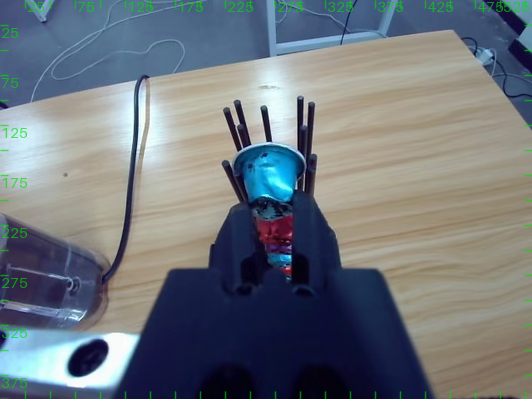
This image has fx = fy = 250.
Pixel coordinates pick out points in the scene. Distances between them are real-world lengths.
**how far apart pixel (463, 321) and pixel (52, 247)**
Approximately 16.5 in.

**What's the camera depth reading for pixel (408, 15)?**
Approximately 68.9 in.

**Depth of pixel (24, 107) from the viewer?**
Approximately 17.3 in.

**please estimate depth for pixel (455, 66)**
Approximately 16.5 in.

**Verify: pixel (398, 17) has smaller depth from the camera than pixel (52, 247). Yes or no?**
No.

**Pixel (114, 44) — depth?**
Approximately 71.1 in.

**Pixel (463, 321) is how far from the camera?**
Approximately 10.2 in.

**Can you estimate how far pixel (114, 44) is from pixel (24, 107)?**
Approximately 73.5 in.

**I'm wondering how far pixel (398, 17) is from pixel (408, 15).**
Approximately 3.3 in.

